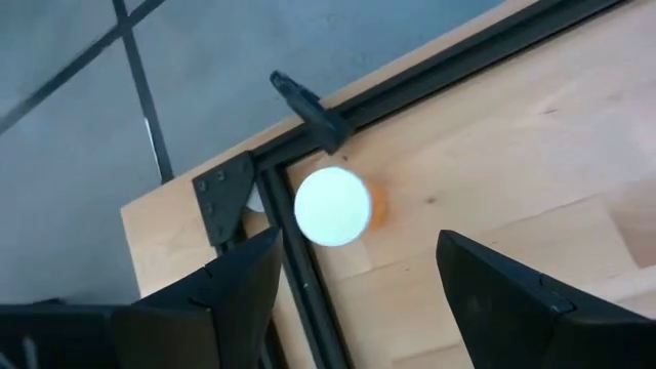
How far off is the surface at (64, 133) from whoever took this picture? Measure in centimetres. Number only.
173.7
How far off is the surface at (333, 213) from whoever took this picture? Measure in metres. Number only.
0.191
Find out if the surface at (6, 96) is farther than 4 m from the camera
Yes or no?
no
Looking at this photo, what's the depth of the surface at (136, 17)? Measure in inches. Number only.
61.3
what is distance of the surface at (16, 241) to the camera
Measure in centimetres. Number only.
185.7
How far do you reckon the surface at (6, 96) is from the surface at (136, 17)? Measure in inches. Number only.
43.9
